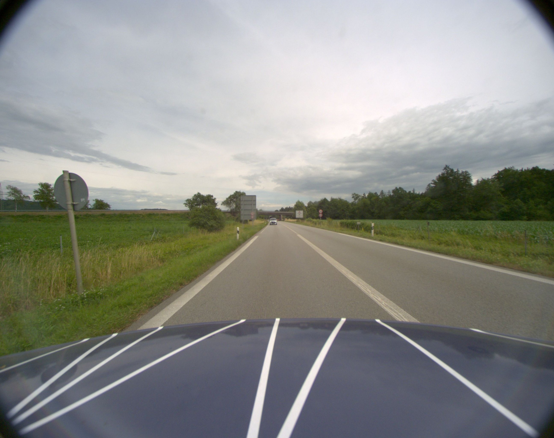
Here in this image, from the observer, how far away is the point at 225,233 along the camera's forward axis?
969 inches

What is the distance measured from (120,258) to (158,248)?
3849mm

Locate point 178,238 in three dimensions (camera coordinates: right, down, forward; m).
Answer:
(-9.54, 1.61, 18.54)

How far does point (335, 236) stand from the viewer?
16.4 metres

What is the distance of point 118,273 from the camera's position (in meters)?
6.95

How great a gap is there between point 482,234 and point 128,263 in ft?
81.8

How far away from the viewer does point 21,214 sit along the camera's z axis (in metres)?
69.6

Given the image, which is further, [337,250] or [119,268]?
[337,250]

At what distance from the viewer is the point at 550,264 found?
797 cm

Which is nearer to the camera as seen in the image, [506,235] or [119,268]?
[119,268]

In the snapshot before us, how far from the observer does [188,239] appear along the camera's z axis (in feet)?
57.6

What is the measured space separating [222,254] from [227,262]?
117 centimetres

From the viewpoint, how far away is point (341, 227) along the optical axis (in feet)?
94.1

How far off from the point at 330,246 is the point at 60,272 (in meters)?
11.1

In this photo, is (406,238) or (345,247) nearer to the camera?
(345,247)

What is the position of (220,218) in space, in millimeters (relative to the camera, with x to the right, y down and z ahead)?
(-8059, -337, 27291)

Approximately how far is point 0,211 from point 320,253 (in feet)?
381

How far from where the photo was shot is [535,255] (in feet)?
28.8

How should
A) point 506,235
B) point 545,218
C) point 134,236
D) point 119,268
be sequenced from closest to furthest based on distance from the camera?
point 119,268 < point 506,235 < point 134,236 < point 545,218

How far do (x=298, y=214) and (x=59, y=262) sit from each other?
64.9 meters

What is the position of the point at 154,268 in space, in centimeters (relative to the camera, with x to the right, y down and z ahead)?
(-552, 211, 872)

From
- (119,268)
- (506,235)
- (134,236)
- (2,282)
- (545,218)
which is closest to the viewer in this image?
(2,282)

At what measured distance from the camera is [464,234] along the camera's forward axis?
56.4ft
